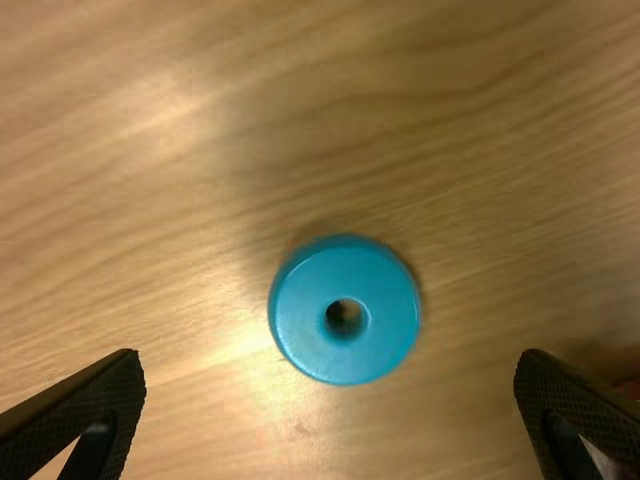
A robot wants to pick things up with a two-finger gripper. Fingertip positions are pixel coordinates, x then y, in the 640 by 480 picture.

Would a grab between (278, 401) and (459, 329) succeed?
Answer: No

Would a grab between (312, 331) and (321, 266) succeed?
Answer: No

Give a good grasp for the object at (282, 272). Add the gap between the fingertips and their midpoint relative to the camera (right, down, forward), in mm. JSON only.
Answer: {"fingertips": [[245, 311], [438, 295]], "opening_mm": 83, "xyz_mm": [8, 28, 167]}

